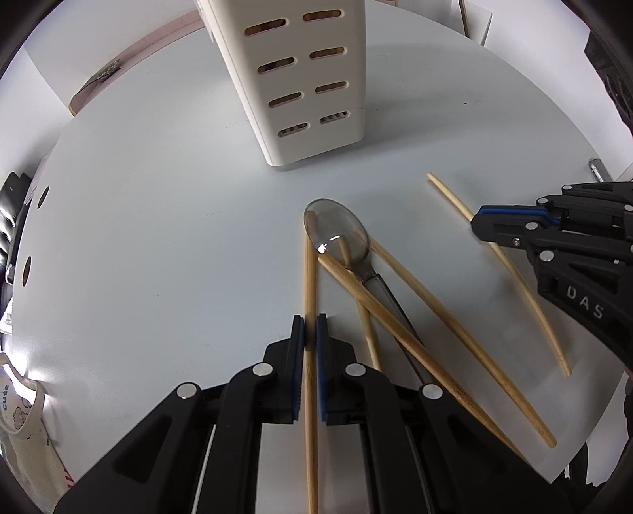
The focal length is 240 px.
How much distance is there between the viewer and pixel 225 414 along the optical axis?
0.191ft

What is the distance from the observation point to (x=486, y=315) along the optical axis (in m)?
0.15

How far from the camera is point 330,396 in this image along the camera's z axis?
73 millimetres

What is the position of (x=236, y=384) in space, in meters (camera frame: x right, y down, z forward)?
(-0.026, 0.040, 0.072)

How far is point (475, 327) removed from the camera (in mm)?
144

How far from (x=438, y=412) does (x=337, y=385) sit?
0.04 metres

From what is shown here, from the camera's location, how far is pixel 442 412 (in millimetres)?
58

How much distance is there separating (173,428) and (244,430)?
22 mm

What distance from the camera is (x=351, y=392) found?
0.249ft

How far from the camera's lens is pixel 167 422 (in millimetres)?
53

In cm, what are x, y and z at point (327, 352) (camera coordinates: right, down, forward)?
(0.6, 3.6, 9.7)

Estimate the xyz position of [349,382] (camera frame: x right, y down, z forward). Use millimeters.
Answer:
(13, 42, 78)

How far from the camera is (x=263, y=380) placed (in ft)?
0.25

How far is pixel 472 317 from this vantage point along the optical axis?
0.483 ft
